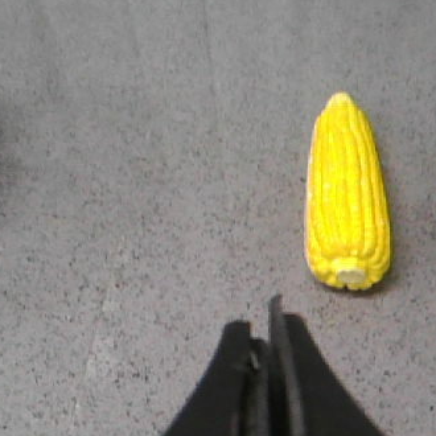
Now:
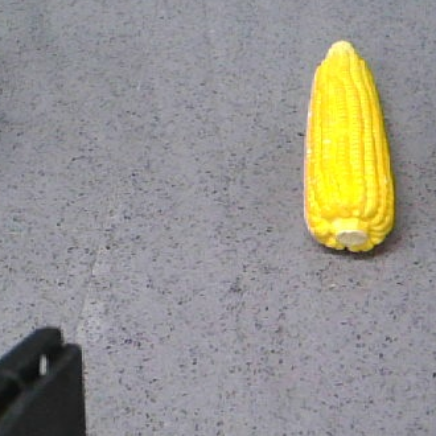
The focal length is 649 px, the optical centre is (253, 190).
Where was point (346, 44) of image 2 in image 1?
[345, 96]
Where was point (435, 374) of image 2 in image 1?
[432, 407]
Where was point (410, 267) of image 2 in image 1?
[407, 305]
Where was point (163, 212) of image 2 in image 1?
[170, 252]
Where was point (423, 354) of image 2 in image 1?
[420, 388]
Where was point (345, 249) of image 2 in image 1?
[344, 287]
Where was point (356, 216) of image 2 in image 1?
[354, 255]
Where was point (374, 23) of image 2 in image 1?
[371, 76]
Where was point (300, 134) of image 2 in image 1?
[301, 179]
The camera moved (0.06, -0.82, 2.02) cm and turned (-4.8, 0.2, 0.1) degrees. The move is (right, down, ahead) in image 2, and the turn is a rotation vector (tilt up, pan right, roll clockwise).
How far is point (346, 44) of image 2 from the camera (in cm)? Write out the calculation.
Match in image 1: (345, 96)
Lens distortion: small
Without the rotation = (345, 96) rotated by (4.8, -0.2, -0.1) degrees = (344, 40)
Disparity in y = 40 - 44 = -4 px, too small to triangulate
Estimated depth ≈ 46.6 cm
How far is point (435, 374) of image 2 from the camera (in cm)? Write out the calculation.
Match in image 1: (432, 407)
Lens distortion: small
Without the rotation = (432, 407) rotated by (4.8, -0.2, -0.1) degrees = (426, 348)
Disparity in y = 348 - 374 = -26 px
Pixels from centre = 348 - 190 = 158 px
Depth = (focal length · move down - pixels from centre · move ahead) / disparity = (649 · (-0.82) - 158 · 2.02) / (-26) = (-532.18 - 319.16) / (-26) = -851.34 / (-26) = 32.7 cm
